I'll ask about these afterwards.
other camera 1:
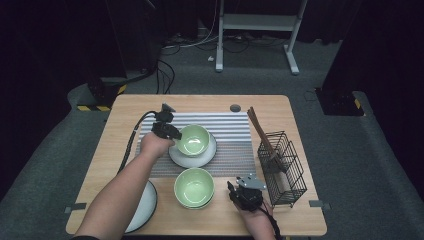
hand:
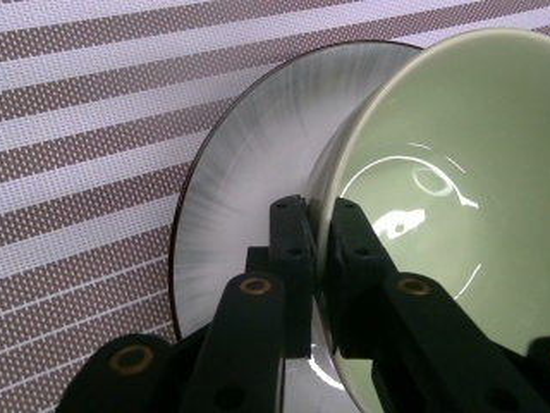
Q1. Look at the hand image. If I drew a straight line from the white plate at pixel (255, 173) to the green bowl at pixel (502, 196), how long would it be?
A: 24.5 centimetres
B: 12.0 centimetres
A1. B

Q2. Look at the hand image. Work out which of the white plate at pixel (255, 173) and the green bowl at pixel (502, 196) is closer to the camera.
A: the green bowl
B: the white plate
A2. B

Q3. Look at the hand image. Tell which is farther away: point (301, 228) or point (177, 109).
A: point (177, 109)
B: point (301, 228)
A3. A

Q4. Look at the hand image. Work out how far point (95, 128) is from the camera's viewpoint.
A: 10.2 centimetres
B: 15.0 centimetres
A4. B

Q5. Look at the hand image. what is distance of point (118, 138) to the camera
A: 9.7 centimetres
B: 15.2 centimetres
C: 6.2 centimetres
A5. B

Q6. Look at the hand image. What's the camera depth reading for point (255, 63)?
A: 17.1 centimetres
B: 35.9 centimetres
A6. A

